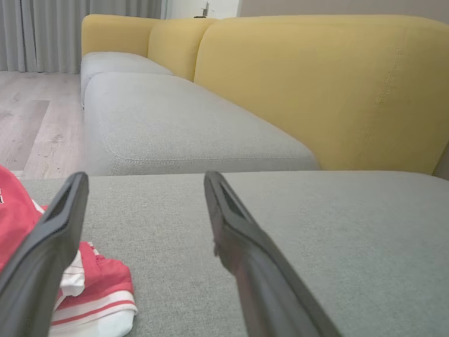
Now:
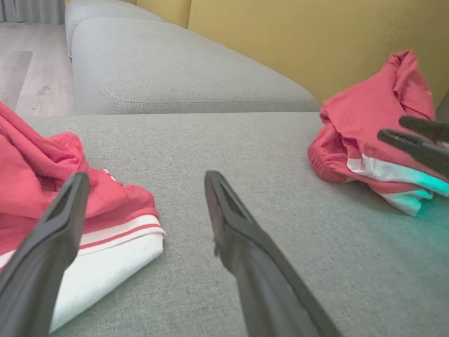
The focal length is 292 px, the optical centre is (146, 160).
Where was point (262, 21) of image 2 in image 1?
[261, 77]
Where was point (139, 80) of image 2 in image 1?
[140, 138]
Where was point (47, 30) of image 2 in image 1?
[64, 80]
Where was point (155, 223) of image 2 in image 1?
[129, 299]
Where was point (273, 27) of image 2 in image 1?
[271, 83]
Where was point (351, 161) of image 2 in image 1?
moved
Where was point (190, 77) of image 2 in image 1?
[188, 134]
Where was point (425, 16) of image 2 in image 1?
[413, 77]
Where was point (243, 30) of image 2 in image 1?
[244, 85]
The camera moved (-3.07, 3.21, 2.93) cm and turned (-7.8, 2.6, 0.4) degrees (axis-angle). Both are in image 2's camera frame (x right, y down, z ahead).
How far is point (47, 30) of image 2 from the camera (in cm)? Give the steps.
In image 1: (64, 80)
Lens distortion: small
With the camera's turn undone = (64, 80) rotated by (7.8, -2.6, -0.4) degrees = (44, 34)
Parallax in y = 34 − 30 = 4 px, too small to triangulate
Estimated depth ≈ 283.7 cm
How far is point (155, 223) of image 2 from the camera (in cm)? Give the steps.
In image 1: (129, 299)
Lens distortion: small
With the camera's turn undone = (129, 299) rotated by (7.8, -2.6, -0.4) degrees = (118, 253)
Parallax in x = 118 − 155 = -37 px
Pixels from centre = 118 − 146 = -28 px
Depth = (focal length × move right − pixels from centre × move ahead) / parallax = (292 × (-3.07) − (-28) × 2.93) / (-37) = (-896.44 − (-82.04)) / (-37) = -814.4 / (-37) = 22.0 cm
